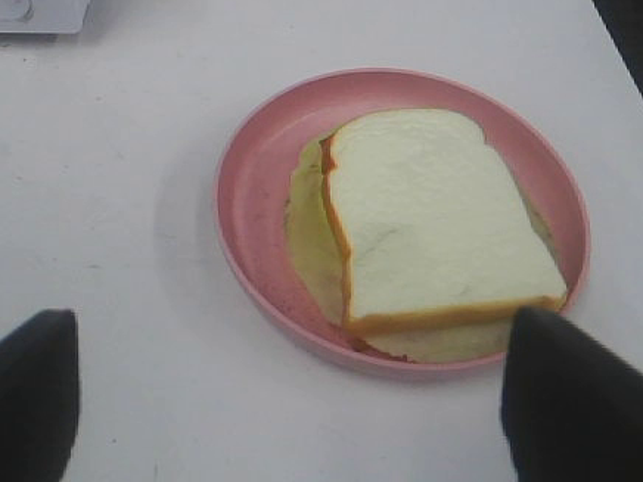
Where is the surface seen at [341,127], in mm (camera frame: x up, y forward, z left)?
(64, 415, -11)

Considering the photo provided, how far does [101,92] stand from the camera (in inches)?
19.03

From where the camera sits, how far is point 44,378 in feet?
0.337

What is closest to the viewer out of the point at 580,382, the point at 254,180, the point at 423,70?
the point at 580,382

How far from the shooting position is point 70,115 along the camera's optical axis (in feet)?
1.540

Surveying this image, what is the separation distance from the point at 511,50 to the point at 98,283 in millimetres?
339

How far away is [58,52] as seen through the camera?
0.502m

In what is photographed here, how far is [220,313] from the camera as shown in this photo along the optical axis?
0.398 metres

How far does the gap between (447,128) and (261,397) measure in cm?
18.0

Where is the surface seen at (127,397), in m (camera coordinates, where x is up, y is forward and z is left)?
(-0.076, 0.369, 0.095)

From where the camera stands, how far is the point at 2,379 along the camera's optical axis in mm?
92

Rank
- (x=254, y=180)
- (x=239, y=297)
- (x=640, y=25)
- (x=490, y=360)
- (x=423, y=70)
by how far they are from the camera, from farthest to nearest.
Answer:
(x=640, y=25) > (x=423, y=70) > (x=254, y=180) > (x=239, y=297) > (x=490, y=360)

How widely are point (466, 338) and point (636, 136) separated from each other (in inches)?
8.82

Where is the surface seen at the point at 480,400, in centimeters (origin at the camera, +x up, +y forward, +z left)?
(-7.9, 38.3, -7.9)

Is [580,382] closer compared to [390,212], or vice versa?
[580,382]

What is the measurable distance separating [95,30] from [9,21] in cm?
6.2

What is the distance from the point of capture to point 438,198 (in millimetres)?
389

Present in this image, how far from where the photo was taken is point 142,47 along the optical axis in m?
0.512

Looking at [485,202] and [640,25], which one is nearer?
[485,202]

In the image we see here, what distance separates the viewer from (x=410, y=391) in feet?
1.253

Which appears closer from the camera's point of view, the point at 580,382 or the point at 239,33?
the point at 580,382

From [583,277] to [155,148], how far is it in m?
0.261

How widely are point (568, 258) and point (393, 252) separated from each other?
10.5 centimetres
